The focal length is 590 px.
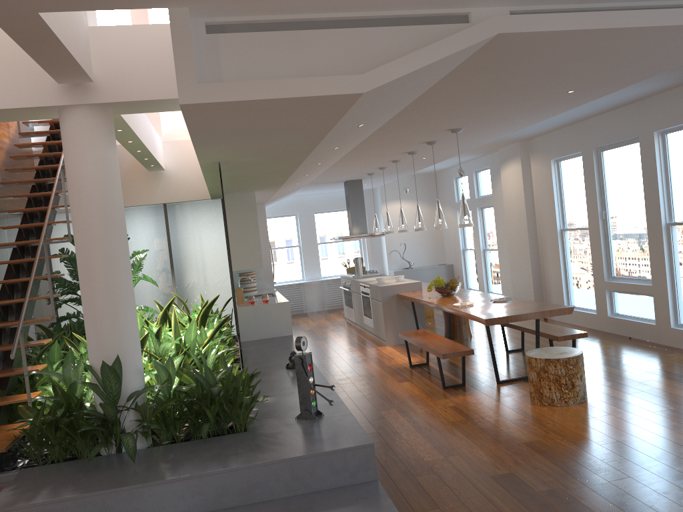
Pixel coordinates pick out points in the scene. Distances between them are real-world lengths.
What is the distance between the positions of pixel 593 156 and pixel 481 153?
105 inches

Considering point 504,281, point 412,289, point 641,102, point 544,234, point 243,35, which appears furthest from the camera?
point 504,281

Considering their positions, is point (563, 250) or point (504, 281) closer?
point (563, 250)

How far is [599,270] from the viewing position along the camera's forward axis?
298 inches

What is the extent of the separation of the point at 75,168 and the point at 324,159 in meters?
2.81

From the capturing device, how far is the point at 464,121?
5548 millimetres

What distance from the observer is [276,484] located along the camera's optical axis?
10.9 feet

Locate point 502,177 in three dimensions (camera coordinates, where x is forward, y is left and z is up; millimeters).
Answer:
(9586, -2611, 1270)

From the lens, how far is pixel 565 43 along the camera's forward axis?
3.33m

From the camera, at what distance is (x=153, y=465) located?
3451 millimetres

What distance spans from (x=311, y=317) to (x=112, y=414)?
8.47 m

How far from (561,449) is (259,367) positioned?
2981 mm

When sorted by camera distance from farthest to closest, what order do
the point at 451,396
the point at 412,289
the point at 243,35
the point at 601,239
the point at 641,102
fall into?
the point at 412,289 → the point at 601,239 → the point at 641,102 → the point at 451,396 → the point at 243,35

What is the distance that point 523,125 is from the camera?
6191mm

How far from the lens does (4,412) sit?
4.26 metres

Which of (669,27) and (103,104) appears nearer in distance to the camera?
(669,27)

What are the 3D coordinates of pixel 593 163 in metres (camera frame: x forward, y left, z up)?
(7.42, -3.17, 1.17)

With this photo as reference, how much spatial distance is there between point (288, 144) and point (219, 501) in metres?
2.34

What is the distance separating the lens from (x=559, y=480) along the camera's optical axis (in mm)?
3520

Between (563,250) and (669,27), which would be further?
(563,250)

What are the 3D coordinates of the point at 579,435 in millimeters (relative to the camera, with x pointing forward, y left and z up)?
(4194, -1686, -1270)

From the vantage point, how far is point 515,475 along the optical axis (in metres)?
3.65

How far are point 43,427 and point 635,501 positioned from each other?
3403 millimetres
